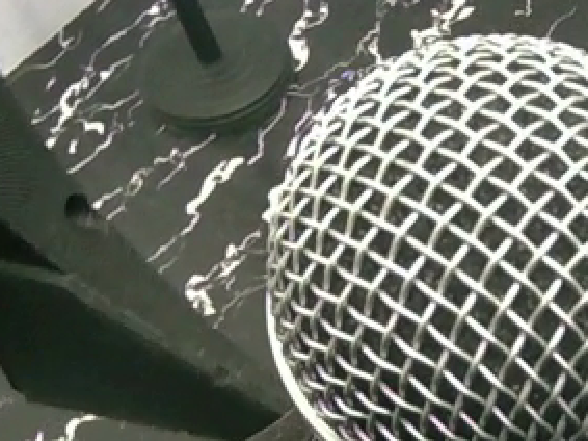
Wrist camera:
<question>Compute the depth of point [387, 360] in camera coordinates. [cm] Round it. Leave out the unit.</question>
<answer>9</answer>
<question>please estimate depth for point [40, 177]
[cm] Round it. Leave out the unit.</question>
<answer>18</answer>
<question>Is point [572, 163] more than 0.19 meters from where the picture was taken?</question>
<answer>No</answer>
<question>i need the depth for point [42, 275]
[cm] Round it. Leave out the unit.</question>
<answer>18</answer>
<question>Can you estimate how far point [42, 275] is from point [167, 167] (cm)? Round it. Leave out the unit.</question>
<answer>47</answer>
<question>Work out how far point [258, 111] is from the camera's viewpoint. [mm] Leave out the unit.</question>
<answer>652</answer>
